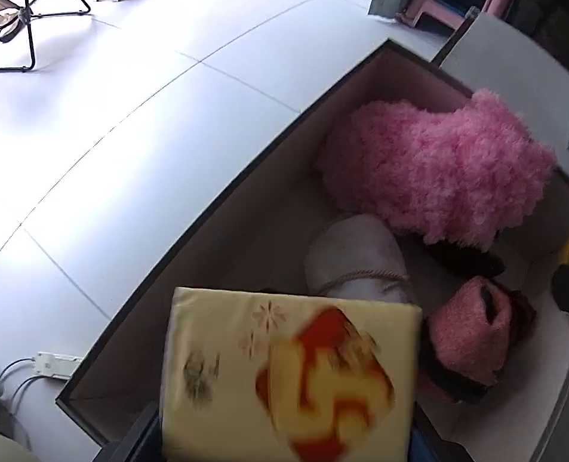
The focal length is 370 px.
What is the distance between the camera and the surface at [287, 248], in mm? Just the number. 247
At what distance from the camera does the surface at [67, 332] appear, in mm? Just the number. 717
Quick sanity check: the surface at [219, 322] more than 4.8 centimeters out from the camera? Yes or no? Yes
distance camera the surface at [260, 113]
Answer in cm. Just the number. 98.7
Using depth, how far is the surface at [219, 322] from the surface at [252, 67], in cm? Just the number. 112.1
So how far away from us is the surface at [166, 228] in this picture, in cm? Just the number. 82.8
